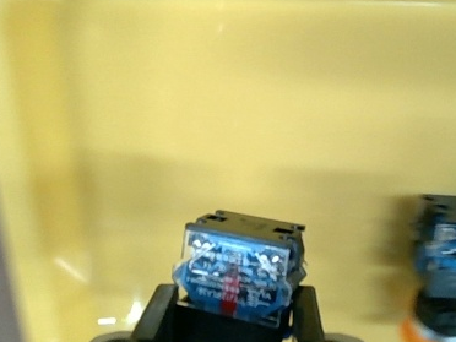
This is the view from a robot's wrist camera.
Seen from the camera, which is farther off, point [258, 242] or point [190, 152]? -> It would be point [190, 152].
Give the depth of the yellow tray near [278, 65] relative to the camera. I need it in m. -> Maybe 0.20 meters.
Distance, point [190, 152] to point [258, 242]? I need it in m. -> I get 0.09 meters.
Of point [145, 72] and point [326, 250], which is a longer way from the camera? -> I'd go with point [326, 250].
